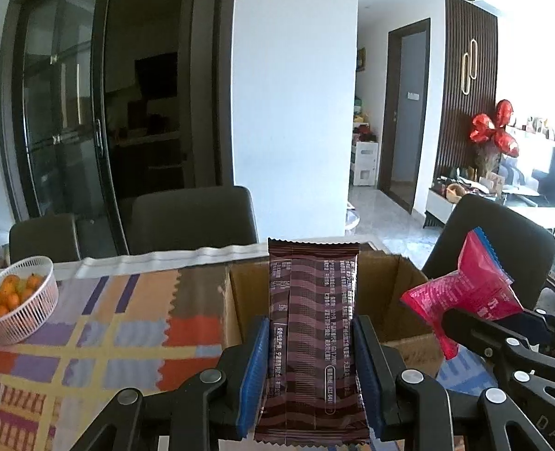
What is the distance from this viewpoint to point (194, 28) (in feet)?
4.007

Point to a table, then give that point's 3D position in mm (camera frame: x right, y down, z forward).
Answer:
[194, 288], at (-169, 123, 547)

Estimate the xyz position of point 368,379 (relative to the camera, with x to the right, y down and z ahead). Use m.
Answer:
(0.027, 0.048, 0.076)

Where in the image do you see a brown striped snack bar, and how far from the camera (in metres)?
(311,334), 0.109 metres

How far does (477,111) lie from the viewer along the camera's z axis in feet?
6.579

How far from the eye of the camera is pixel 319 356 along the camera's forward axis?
4.09 inches

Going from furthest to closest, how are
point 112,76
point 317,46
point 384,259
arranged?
1. point 112,76
2. point 317,46
3. point 384,259

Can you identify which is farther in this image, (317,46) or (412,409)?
(317,46)

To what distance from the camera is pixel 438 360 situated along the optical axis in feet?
0.780

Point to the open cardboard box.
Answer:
(401, 302)

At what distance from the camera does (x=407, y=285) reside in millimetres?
339

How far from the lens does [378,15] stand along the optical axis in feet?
8.688

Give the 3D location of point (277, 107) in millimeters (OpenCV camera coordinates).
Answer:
(-13, -562, 1280)

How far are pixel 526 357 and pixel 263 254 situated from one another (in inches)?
23.85

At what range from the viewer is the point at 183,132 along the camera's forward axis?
5.044ft

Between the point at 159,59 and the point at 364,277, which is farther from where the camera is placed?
the point at 159,59

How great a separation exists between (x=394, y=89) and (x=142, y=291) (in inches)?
139.10

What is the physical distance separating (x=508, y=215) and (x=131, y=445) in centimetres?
86.9

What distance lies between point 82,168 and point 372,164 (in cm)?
320.7

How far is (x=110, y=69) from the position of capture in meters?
2.730
